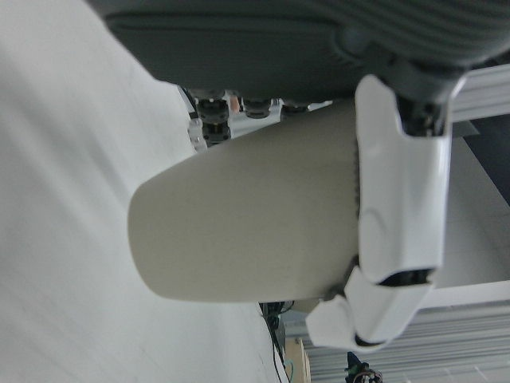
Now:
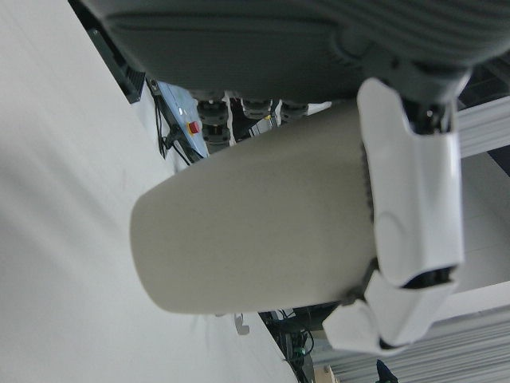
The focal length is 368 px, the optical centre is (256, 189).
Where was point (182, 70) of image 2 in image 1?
on the gripper
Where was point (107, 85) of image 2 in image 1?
out of view
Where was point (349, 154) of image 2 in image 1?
moved
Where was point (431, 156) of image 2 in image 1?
moved
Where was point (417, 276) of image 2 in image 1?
on the gripper
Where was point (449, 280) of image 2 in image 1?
on the gripper
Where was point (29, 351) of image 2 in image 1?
out of view
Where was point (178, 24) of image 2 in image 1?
on the gripper
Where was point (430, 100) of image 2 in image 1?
on the gripper
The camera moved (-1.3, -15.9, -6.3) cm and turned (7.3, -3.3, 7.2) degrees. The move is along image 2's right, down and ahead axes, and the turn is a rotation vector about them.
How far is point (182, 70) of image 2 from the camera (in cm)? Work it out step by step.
Same point in image 1: it moves with the camera, so can't triangulate
Depth ≈ 8.8 cm
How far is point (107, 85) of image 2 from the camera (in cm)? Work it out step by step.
Same point in image 1: out of view, so can't triangulate
Depth ≈ 45.4 cm
